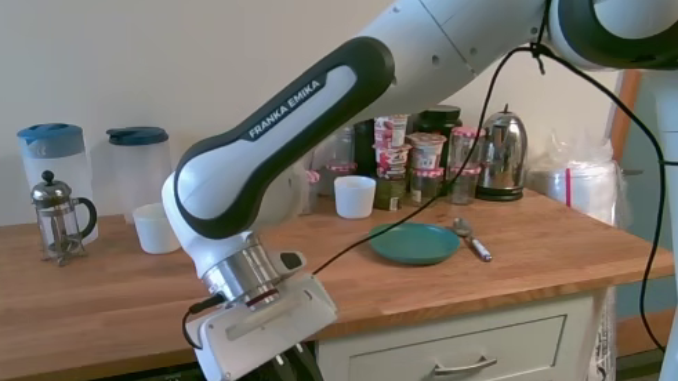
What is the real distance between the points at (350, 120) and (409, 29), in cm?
9.8
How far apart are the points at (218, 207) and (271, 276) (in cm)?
14.3
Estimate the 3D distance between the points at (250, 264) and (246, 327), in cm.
7.4
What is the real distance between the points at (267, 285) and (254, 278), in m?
0.024
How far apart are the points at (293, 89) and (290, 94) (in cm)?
0.6
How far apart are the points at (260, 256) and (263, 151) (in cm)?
16.6
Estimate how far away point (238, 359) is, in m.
0.604
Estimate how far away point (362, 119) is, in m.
0.526
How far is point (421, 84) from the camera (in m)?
0.520
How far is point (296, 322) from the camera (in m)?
0.672
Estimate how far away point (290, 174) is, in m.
0.620
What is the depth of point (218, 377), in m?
0.593
